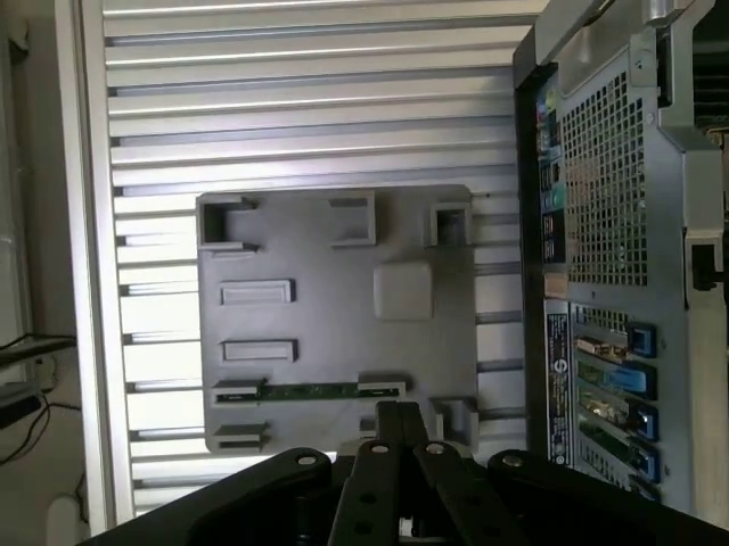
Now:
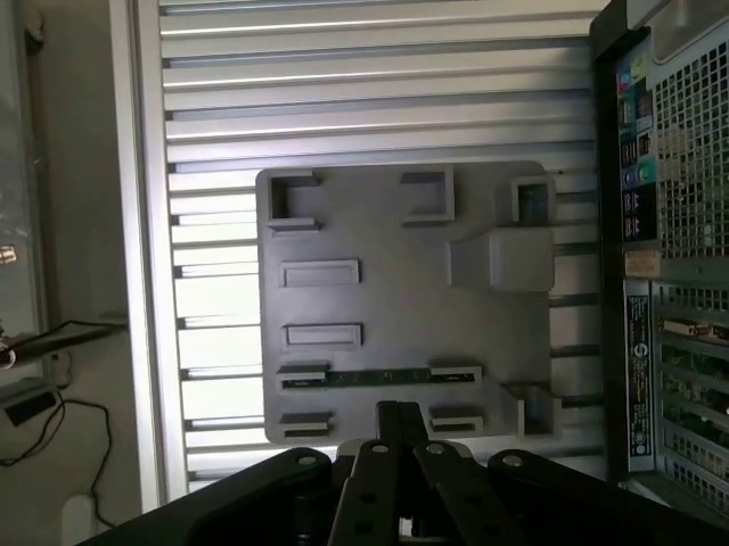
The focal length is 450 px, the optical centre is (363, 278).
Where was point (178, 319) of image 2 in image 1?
[124, 334]
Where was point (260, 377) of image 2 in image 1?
[200, 390]
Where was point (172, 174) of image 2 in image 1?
[118, 197]
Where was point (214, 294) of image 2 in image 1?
[158, 311]
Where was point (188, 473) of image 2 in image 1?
[133, 481]
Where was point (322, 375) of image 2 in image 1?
[255, 390]
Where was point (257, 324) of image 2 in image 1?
[198, 340]
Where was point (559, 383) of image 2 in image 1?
[485, 397]
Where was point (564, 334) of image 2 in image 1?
[490, 350]
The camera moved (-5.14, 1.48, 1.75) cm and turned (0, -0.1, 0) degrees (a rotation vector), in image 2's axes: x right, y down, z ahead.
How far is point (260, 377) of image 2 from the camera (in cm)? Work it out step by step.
Same point in image 1: (200, 390)
Lens distortion: small
With the camera's turn undone = (200, 390) rotated by (0, 0.1, 0) degrees = (201, 390)
Disparity in x = 201 - 260 = -59 px
Pixels from centre = 201 - 363 = -162 px
Depth = (focal length × move right - pixels from centre × move ahead) / disparity = (450 × (-5.14) - (-162) × 1.75) / (-59) = (-2313 - (-283.5)) / (-59) = -2029.5 / (-59) = 34.4 cm
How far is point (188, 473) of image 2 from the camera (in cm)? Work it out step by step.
Same point in image 1: (133, 481)
Lens distortion: small
With the camera's turn undone = (133, 481) rotated by (0, 0.1, 0) degrees = (134, 481)
Disparity in x = 134 - 188 = -54 px
Pixels from centre = 134 - 363 = -229 px
Depth = (focal length × move right - pixels from centre × move ahead) / disparity = (450 × (-5.14) - (-229) × 1.75) / (-54) = (-2313 - (-400.75)) / (-54) = -1912.25 / (-54) = 35.4 cm
